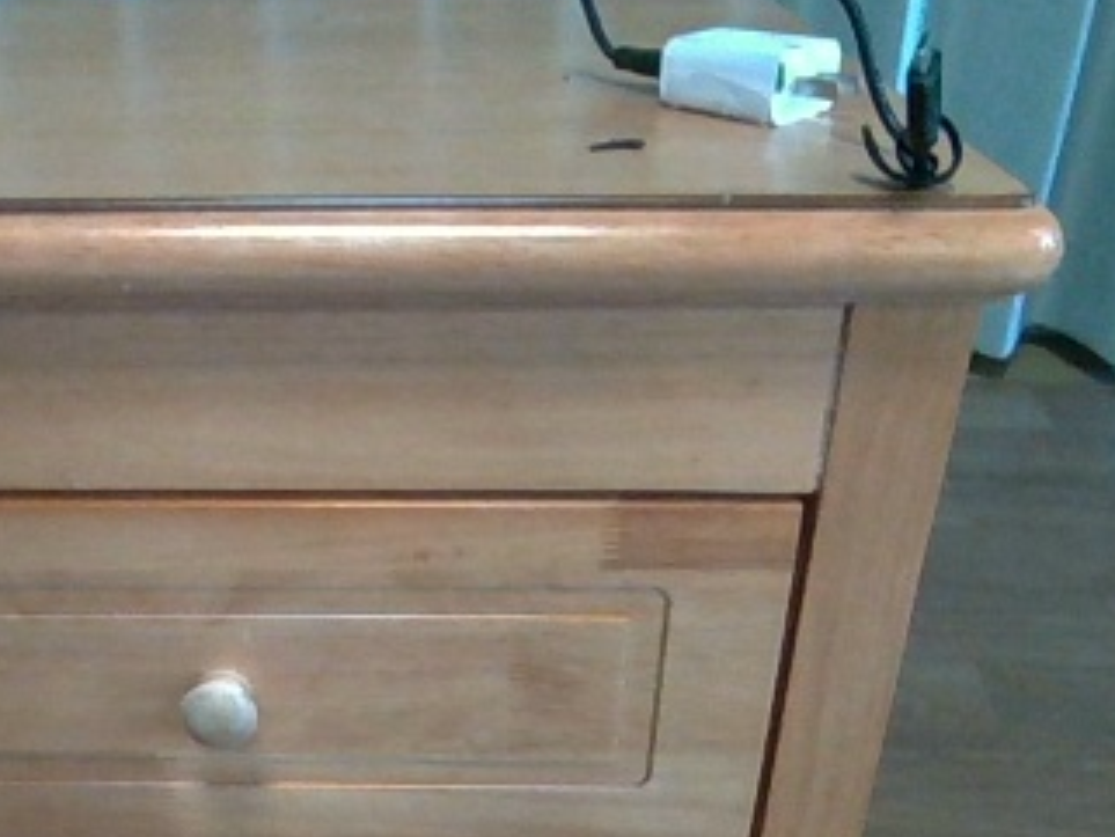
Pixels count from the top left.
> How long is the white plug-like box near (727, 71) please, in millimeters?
I make the white plug-like box near (727, 71) about 56 millimeters.
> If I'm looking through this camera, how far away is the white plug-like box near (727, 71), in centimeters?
I'd estimate 44.1 centimeters.
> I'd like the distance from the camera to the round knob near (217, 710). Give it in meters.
About 0.451 meters from the camera.
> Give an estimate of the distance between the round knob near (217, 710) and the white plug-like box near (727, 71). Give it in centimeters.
Just about 26.3 centimeters.
